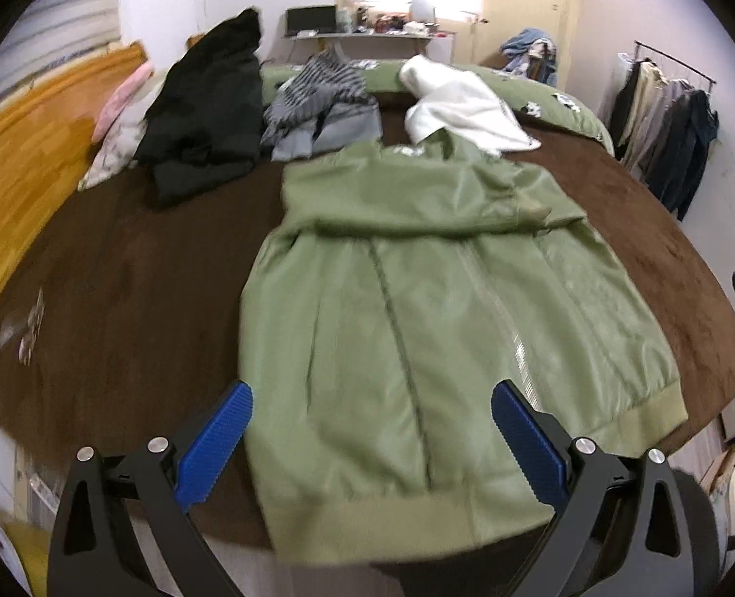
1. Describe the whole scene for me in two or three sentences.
A green garment is laid out on a bed with a brown cover, with two dark gripper fingers with blue pads in the foreground. More clothes are piled toward the far end of the bed, including a black one, a grey striped one and a white one. Behind them are a desk with a monitor and, to the right, a rack of hanging clothes.
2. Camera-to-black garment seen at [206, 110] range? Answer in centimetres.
54.7
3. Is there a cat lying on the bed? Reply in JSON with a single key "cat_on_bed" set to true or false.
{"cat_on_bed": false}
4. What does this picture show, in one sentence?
A gripper's view of a green garment spread out on a brown-covered bed, with other clothes piled behind it.
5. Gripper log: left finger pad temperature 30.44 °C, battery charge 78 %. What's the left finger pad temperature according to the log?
30.44 °C
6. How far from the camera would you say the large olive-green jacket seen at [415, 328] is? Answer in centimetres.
28.0
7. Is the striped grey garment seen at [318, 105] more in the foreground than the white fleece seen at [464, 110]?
yes
